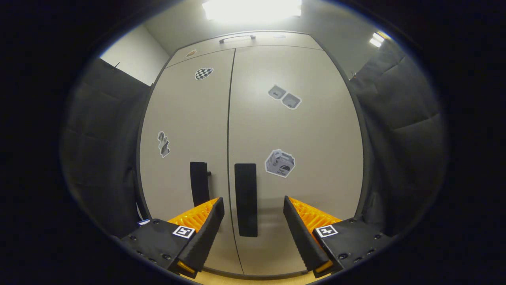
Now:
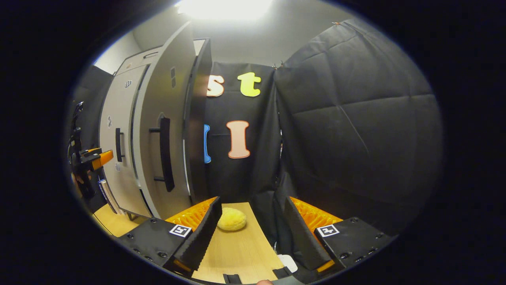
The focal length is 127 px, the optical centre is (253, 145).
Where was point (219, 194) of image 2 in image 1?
hidden
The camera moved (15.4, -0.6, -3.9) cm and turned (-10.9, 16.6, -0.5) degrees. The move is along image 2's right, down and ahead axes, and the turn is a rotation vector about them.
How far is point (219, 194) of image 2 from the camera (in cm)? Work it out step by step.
Same point in image 1: hidden, so can't triangulate
Depth: about 26.2 cm
